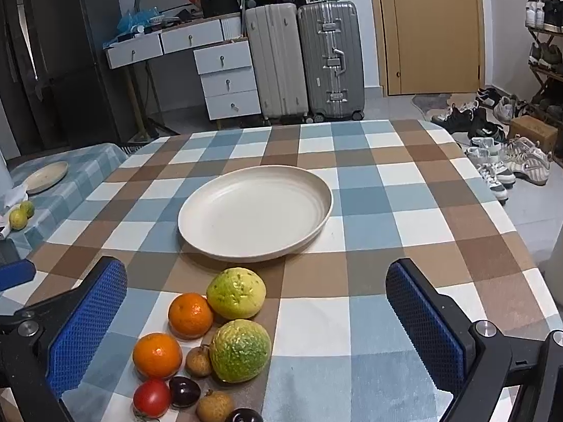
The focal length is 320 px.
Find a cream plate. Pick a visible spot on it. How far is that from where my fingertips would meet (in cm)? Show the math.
Where the fingertips would meet: pixel (259, 261), depth ≈ 12.9 cm
Cream plate: pixel (254, 214), depth ≈ 41.3 cm
Forward = object depth - fingertip depth = 41.3 - 12.9 = 28.4 cm
Right of the fingertips ≈ -0.3 cm
Down from the fingertips ≈ 1.5 cm
Total distance = sqrt(forward^2 + right^2 + down^2) = sqrt(28.4^2 + (-0.3)^2 + 1.5^2) = 28.4 cm
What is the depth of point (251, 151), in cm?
60.3
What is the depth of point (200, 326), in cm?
24.7
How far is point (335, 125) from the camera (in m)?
0.653
